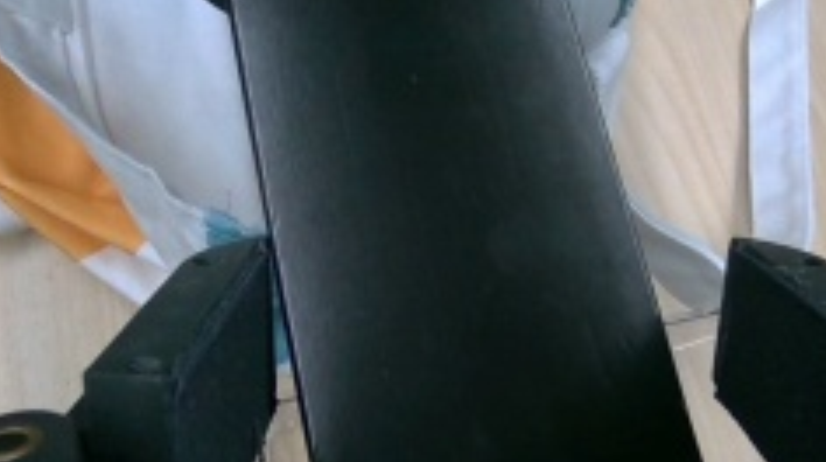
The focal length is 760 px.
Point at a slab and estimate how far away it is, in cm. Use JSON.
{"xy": [446, 173], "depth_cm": 10.2}
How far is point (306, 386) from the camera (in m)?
0.095
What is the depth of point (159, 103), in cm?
24.0
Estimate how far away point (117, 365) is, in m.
0.065
